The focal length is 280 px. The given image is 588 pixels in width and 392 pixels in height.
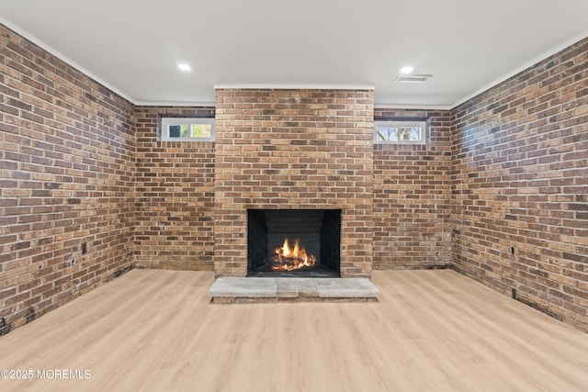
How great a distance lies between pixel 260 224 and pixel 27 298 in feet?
8.36

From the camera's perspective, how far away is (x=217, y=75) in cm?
336

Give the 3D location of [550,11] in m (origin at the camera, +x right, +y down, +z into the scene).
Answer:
(1.97, -1.42, 2.14)

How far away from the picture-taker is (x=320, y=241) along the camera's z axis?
4301mm

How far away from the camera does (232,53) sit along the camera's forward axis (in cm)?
284

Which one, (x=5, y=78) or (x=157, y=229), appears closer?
(x=5, y=78)

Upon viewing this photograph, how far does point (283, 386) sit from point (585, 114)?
3.34m

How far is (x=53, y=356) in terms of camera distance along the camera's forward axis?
2029mm

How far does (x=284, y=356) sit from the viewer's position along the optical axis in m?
2.05

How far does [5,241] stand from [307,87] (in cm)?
342

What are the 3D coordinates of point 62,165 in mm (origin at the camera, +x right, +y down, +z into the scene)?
(-2462, -323, 2977)

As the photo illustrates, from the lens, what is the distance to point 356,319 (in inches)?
106

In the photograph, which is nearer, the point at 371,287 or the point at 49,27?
the point at 49,27

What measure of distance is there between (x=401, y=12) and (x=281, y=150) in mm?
1979

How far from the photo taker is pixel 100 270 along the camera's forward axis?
142 inches

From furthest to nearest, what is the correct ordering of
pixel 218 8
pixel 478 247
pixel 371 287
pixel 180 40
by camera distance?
1. pixel 478 247
2. pixel 371 287
3. pixel 180 40
4. pixel 218 8

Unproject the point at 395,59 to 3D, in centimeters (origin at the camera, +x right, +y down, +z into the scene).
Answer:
(107, -144, 294)

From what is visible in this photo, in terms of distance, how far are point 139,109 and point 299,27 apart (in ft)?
10.6

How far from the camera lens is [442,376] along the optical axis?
72.1 inches

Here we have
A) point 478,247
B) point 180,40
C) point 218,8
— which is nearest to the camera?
point 218,8

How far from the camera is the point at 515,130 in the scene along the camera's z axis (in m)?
3.20

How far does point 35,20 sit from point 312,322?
3537 millimetres

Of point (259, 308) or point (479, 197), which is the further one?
point (479, 197)
